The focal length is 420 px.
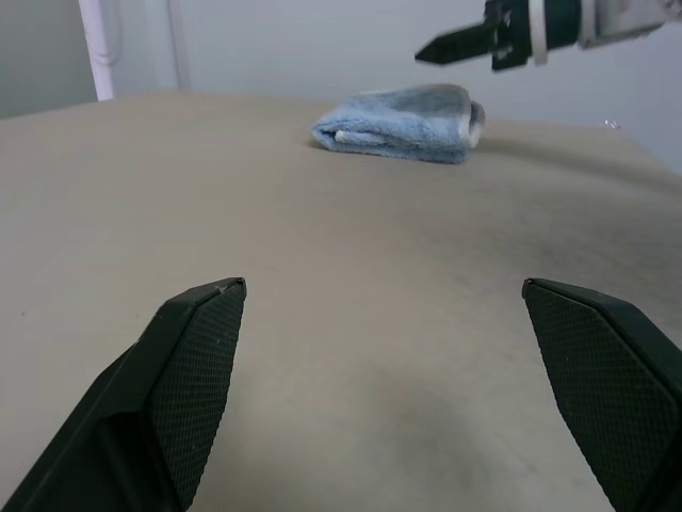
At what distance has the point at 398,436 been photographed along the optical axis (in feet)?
0.45

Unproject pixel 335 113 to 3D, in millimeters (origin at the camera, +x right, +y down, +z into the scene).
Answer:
(-5, -146, 423)

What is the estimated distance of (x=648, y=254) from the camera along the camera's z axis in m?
0.25

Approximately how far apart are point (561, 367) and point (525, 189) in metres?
0.29

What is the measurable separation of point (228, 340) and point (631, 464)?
7.7 cm

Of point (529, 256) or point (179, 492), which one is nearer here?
point (179, 492)

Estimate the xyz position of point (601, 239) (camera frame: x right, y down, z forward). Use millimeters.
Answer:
(170, -12, 270)

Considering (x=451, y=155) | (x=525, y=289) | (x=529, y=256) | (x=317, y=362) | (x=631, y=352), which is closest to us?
(x=631, y=352)

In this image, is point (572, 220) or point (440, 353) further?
point (572, 220)

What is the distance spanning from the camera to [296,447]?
13.0 cm

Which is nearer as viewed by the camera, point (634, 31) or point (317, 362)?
point (317, 362)

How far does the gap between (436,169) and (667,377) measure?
0.35 metres

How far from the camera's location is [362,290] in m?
0.21

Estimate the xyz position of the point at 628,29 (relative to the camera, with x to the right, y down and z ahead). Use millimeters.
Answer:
(206, -164, 295)

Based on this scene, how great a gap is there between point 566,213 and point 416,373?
214 mm

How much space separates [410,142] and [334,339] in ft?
0.89

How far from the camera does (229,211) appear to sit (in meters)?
0.29

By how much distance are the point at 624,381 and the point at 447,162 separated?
35.9 cm

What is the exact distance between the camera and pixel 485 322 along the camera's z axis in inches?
7.47

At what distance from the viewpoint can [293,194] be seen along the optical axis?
1.045 ft

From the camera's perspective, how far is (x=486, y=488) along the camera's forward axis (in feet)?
0.40

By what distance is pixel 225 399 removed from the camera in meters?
0.09

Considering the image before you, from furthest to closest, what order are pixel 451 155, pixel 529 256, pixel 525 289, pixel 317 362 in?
1. pixel 451 155
2. pixel 529 256
3. pixel 317 362
4. pixel 525 289
